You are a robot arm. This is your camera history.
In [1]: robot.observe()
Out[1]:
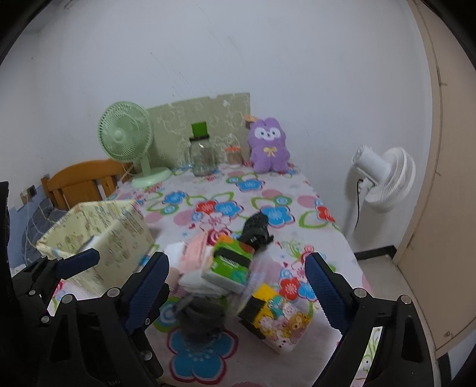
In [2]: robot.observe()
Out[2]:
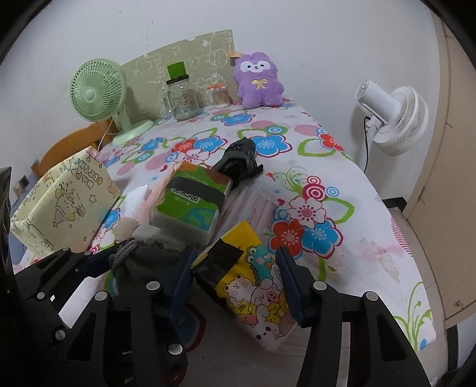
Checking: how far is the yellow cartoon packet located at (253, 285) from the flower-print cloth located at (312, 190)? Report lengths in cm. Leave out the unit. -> 13.5
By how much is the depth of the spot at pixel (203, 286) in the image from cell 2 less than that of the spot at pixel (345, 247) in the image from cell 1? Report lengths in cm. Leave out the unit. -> 17.2
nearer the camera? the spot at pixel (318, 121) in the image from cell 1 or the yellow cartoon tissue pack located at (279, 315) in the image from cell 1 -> yellow cartoon tissue pack located at (279, 315) in the image from cell 1
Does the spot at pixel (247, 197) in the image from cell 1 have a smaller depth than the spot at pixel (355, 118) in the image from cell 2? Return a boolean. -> true
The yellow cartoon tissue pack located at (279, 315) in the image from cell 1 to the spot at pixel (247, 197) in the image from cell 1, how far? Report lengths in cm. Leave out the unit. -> 32.7
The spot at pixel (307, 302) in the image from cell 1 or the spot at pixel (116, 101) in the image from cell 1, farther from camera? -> spot at pixel (116, 101) in the image from cell 1
